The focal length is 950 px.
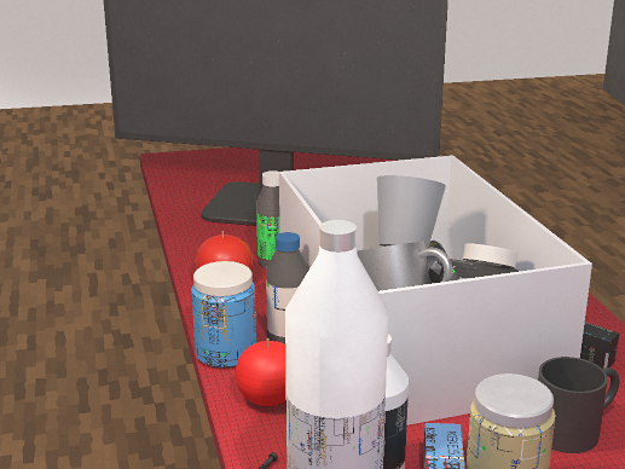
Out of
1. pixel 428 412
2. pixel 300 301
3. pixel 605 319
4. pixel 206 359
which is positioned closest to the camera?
pixel 300 301

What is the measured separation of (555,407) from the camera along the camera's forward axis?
3.250 feet

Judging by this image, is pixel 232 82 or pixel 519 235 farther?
pixel 232 82

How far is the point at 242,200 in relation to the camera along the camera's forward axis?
164.3 centimetres

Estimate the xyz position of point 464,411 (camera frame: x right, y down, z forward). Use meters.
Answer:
(0.172, 0.201, 1.071)

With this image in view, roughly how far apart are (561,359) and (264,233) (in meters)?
0.518

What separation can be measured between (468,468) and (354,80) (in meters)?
0.759

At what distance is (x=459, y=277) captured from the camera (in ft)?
3.568

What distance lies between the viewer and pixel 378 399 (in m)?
0.816

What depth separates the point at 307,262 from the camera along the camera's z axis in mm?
1212

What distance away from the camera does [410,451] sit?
1011 mm

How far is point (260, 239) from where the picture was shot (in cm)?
140.7

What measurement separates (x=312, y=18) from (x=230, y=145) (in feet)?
0.855

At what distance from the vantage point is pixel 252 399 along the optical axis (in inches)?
42.09

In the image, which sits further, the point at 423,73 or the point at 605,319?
the point at 423,73

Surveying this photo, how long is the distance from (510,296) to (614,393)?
0.166 m

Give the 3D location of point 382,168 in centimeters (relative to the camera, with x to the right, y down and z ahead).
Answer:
(9.9, -9.3, 134.4)

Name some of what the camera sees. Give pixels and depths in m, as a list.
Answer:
- bottle (283, 282): 1.173 m
- jar (223, 313): 1.128 m
- cup (408, 209): 1.181 m
